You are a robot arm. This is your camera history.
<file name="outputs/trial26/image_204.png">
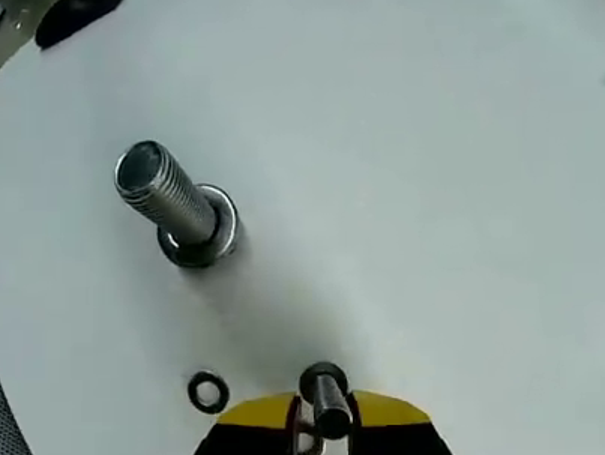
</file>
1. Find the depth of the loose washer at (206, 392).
around 12.8 cm
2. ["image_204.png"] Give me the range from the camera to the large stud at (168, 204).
around 9.1 cm
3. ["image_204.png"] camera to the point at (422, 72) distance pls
around 18.5 cm
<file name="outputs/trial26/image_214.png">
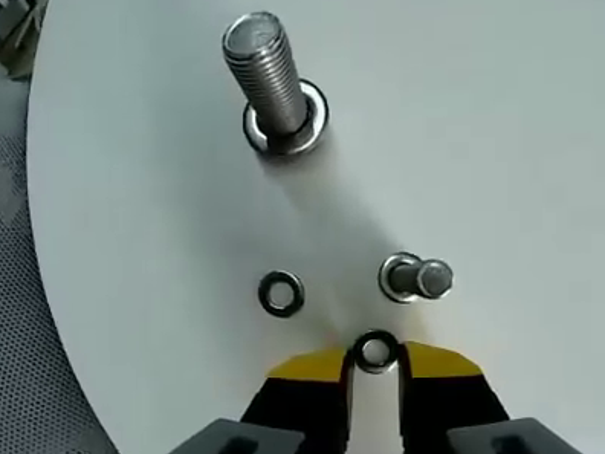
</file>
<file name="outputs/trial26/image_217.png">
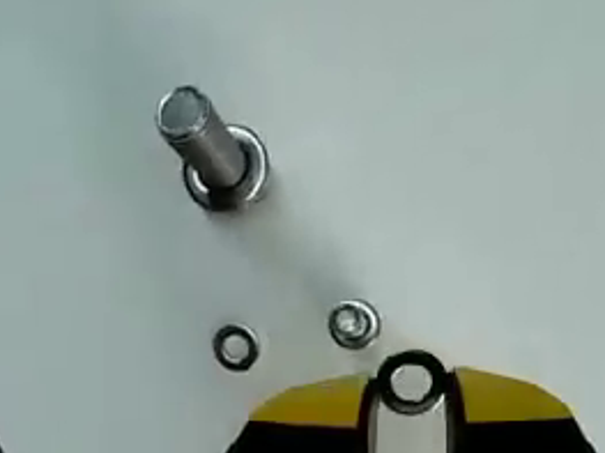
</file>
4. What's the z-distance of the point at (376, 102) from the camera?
around 22.0 cm
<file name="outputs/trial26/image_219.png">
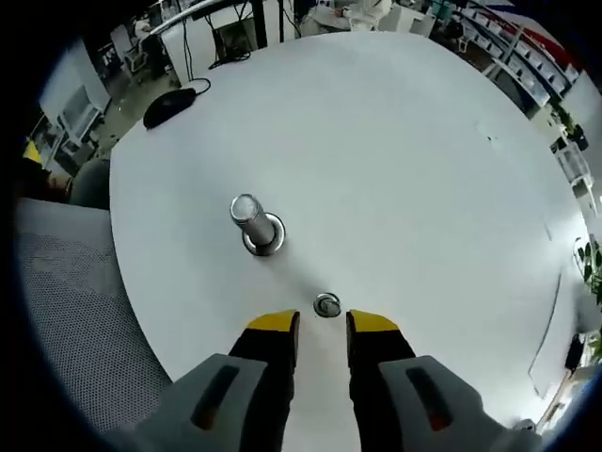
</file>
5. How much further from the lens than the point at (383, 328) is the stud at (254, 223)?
around 4.4 cm
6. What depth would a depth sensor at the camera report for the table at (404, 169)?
around 21.6 cm
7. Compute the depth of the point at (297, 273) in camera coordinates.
around 17.7 cm
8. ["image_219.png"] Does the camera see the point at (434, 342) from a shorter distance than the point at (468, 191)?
yep
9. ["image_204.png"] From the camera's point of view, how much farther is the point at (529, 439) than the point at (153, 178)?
around 3.6 cm
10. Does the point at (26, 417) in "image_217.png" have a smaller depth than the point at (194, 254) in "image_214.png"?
nope
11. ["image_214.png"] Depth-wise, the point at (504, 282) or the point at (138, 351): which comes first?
the point at (504, 282)
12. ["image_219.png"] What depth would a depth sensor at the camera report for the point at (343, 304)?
around 16.7 cm
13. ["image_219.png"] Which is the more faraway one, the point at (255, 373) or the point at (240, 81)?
the point at (240, 81)
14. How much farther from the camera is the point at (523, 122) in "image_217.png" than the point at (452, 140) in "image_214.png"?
6.7 cm
